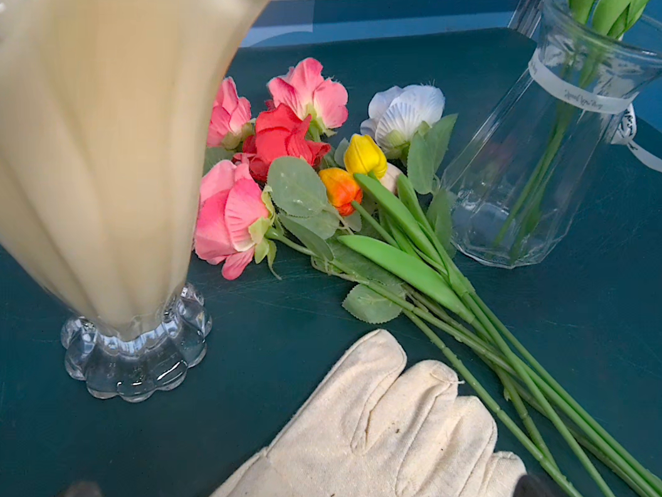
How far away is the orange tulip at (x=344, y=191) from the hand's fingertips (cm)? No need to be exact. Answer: about 26cm
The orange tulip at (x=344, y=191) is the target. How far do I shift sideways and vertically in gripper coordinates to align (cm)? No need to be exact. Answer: right by 3cm and down by 3cm
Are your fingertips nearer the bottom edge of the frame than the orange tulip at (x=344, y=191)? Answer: yes
